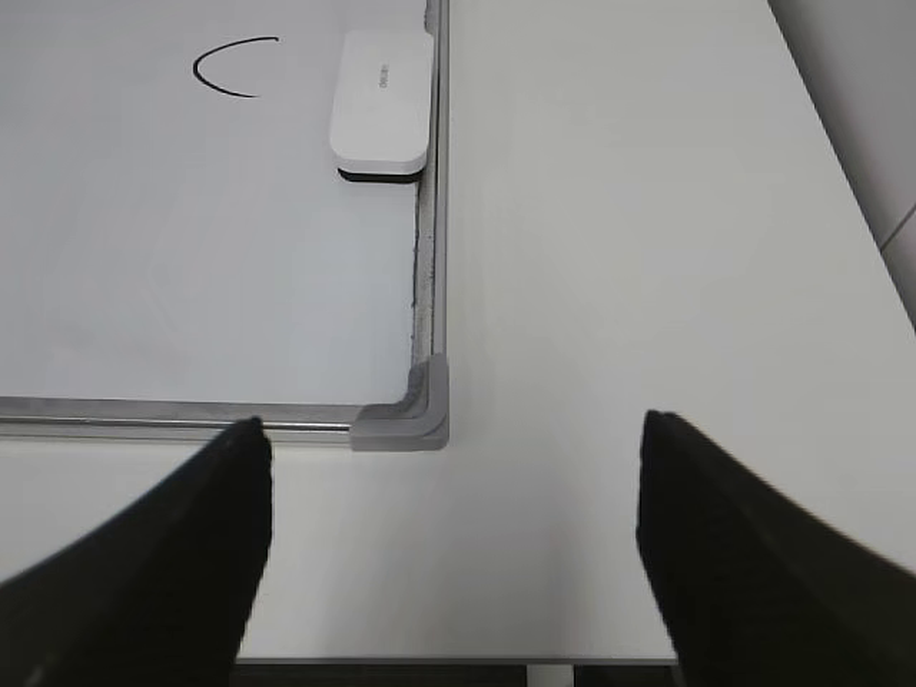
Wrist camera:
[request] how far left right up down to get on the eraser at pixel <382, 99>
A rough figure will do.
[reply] You'd go 0.04 m to the left and 0.01 m up.
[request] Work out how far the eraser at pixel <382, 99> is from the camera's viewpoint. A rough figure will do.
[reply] It's roughly 0.45 m from the lens.
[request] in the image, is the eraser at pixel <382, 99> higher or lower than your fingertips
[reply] The eraser at pixel <382, 99> is higher in the image.
